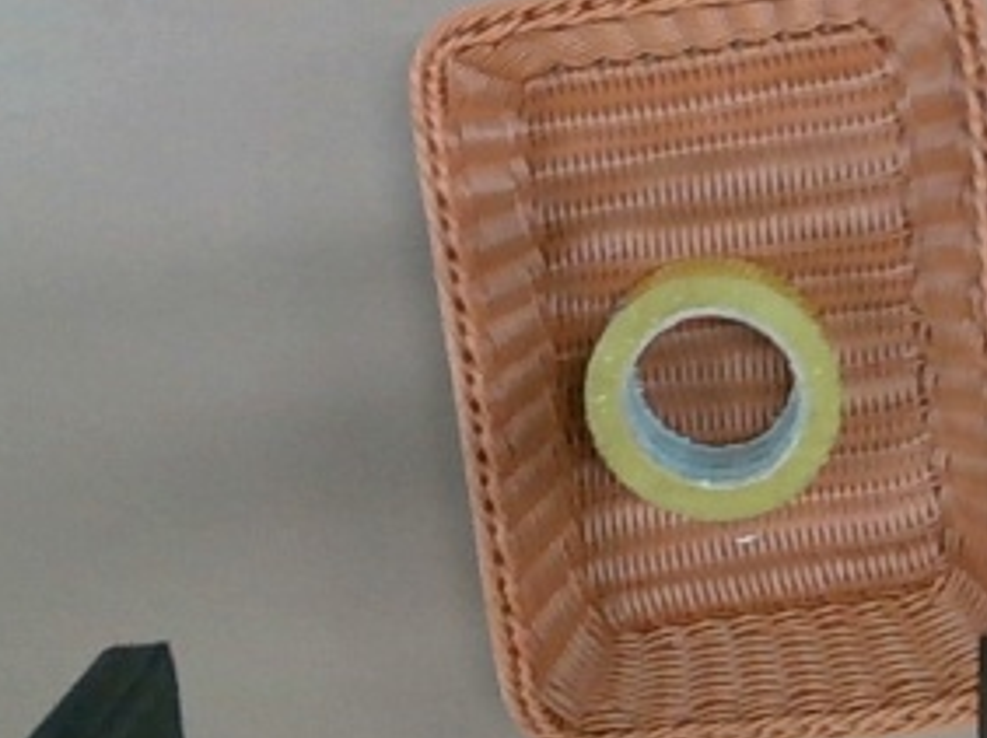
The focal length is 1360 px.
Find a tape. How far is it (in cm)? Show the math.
Pixel: (712, 480)
Endpoints: (603, 334), (831, 448)
Size in the image = sqrt((831 - 603)^2 + (448 - 334)^2) = 255 px
Actual size: about 11.2 cm
Depth = focal length * actual size / size in the image = 1360 * 11.2 / 255 = 59.7 cm
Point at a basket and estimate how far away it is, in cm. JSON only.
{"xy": [796, 120], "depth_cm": 61.3}
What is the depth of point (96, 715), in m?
0.13
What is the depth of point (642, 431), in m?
0.61
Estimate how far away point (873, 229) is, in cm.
61.9
